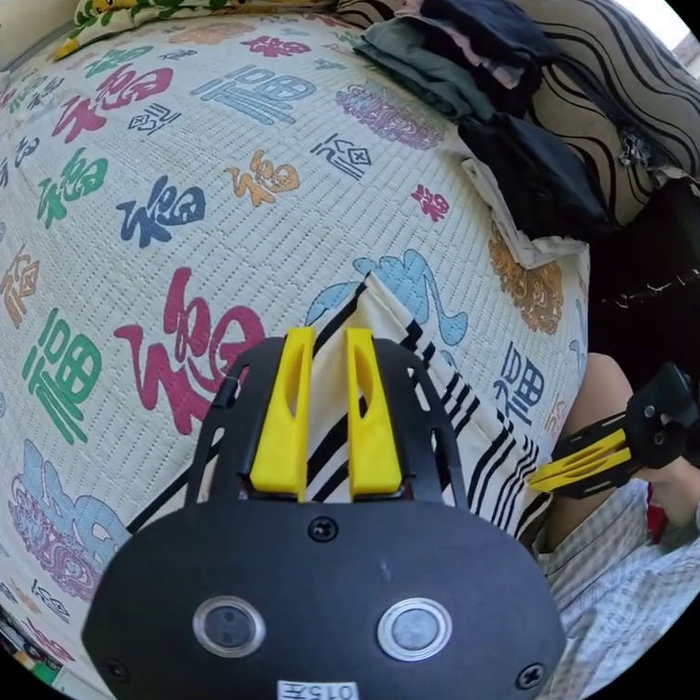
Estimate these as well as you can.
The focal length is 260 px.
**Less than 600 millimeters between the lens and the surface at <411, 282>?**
Yes.

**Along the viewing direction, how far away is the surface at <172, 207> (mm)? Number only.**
183

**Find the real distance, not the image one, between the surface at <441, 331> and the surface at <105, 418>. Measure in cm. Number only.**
31.4

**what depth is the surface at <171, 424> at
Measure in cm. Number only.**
17.0

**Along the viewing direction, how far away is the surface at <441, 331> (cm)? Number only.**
24.9

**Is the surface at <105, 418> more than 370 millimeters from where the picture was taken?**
No.

